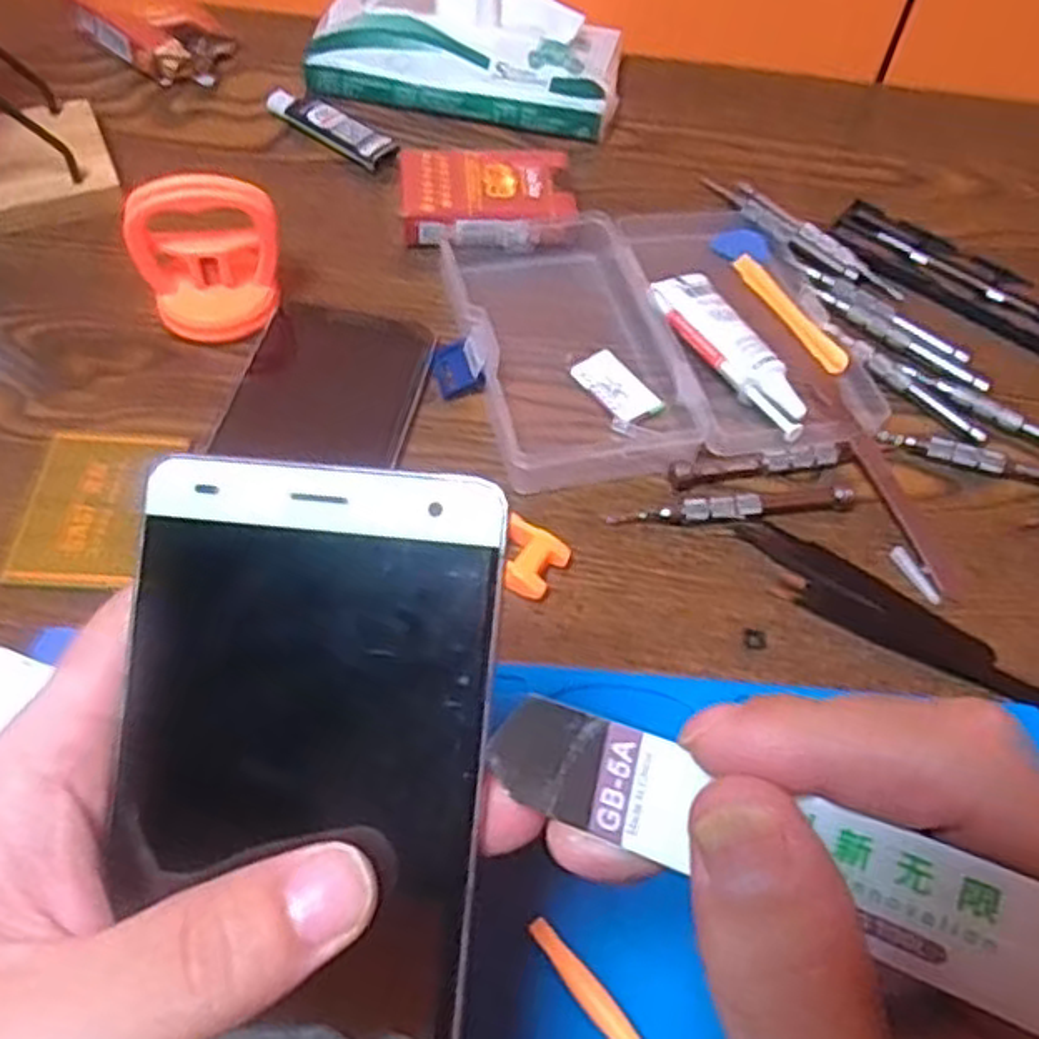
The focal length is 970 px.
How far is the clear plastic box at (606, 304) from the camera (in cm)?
45.4
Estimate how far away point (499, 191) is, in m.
0.487
